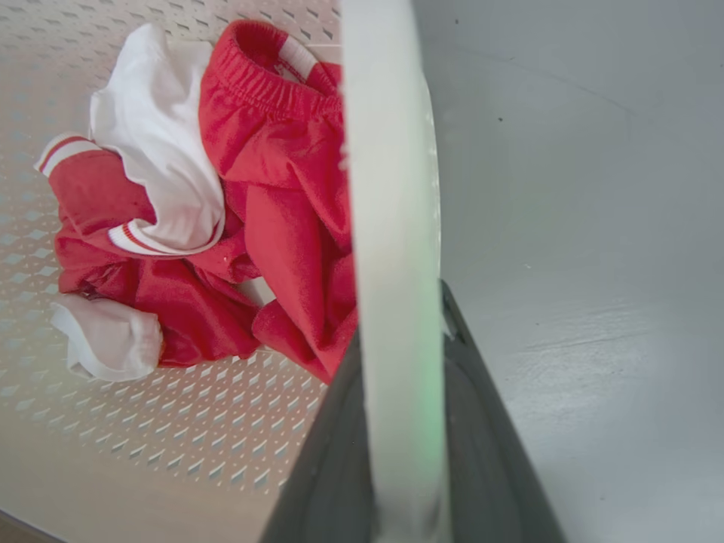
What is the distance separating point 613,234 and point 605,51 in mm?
110

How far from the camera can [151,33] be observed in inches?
8.31

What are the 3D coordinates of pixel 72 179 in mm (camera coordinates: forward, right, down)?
(221, -162, -52)

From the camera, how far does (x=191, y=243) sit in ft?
0.779

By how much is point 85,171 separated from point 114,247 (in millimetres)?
45

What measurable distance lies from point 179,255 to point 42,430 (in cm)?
11.9

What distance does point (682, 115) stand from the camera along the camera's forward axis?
192 millimetres

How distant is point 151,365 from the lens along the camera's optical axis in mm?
251

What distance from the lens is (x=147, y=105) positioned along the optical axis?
0.716 feet

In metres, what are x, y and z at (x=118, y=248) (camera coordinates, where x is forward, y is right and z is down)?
(0.234, -0.145, -0.014)

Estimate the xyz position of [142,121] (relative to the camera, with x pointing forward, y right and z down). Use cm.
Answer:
(22.4, -12.6, -8.6)

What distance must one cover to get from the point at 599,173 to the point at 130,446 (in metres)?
0.312

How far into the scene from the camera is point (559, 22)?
0.667ft

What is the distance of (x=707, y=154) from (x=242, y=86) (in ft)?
0.879

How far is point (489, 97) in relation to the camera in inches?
8.87

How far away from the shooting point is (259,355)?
260 mm

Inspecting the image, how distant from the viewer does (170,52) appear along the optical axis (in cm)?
21.9

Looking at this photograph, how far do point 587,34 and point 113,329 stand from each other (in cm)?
33.7
